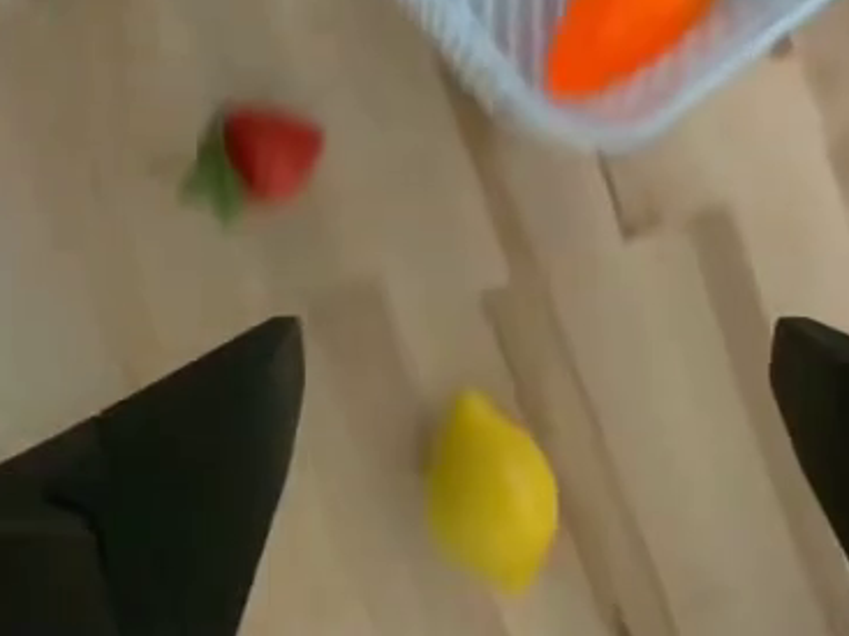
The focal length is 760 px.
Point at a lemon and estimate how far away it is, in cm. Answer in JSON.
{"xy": [491, 489], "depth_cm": 23.5}
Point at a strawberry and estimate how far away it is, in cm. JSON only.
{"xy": [267, 156], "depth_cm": 24.0}
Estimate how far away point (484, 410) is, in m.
0.251
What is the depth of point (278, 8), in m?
0.255
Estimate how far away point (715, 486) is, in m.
0.285
